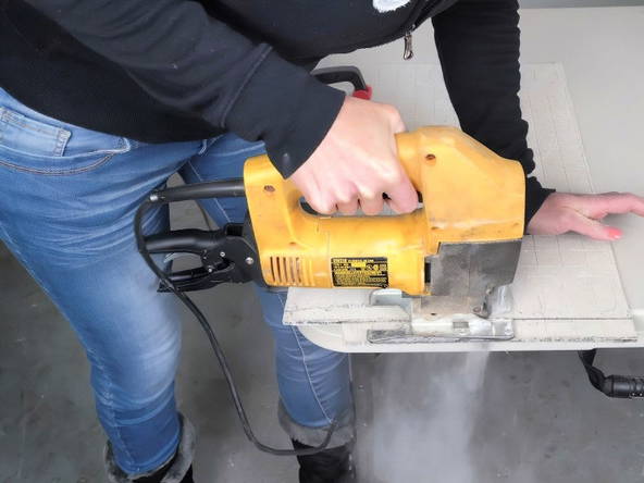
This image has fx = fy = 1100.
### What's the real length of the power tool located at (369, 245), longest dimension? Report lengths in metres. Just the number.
0.340

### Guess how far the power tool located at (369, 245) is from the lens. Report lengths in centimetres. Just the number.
99.8

